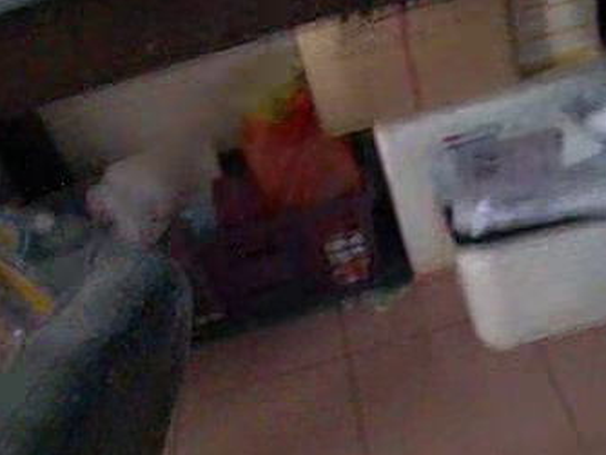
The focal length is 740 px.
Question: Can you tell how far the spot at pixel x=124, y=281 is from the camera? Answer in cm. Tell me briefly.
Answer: Roughly 8.9 centimeters.

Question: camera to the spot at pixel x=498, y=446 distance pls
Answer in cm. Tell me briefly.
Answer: 90.8 centimeters or so.

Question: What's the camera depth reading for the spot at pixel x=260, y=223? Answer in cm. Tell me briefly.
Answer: 115.7 centimeters from the camera.

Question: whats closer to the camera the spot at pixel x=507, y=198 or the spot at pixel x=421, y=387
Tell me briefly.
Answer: The spot at pixel x=507, y=198.

